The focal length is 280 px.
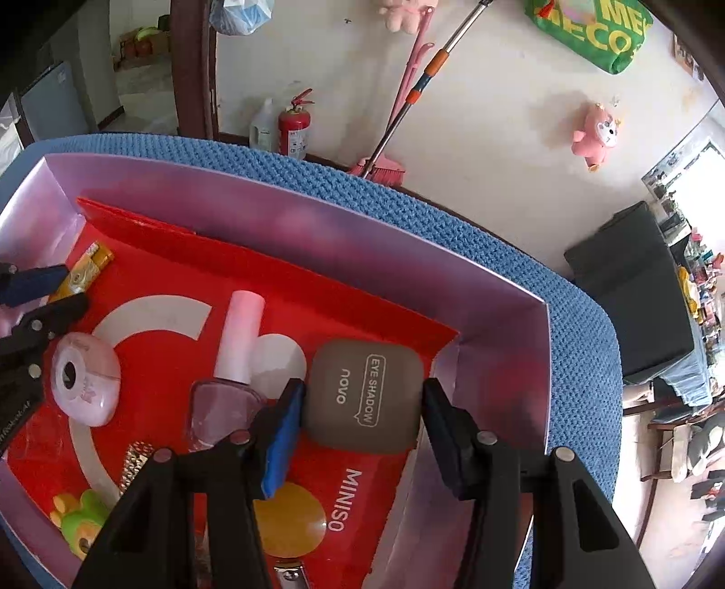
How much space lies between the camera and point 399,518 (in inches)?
4.38

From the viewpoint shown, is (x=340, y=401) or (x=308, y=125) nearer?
(x=340, y=401)

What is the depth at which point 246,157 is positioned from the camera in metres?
0.173

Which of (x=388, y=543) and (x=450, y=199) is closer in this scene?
(x=388, y=543)

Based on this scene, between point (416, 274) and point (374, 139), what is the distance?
1.059m

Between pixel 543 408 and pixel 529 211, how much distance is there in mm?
1199

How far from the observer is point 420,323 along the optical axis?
0.125m

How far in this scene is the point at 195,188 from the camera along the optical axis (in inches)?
3.45

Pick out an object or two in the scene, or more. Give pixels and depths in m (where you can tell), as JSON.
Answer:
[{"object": "lighter", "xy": [86, 272]}, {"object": "taupe eye shadow case", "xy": [344, 417], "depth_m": 0.102}, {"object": "green toy", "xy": [77, 517]}]

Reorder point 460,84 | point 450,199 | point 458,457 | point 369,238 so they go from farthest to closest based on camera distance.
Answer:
point 450,199 > point 460,84 > point 369,238 > point 458,457

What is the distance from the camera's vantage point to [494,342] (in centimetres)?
11.8

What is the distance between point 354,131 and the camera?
36.14 inches

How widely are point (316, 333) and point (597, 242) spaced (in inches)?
52.38

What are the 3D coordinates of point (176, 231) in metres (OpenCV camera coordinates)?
(-0.090, -0.040, 0.107)

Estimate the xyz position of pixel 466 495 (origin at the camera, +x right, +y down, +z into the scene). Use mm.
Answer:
(28, 50, 61)

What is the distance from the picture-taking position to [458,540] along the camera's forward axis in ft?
0.282

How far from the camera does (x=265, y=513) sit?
8.7 centimetres

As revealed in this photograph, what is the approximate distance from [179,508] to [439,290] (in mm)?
118
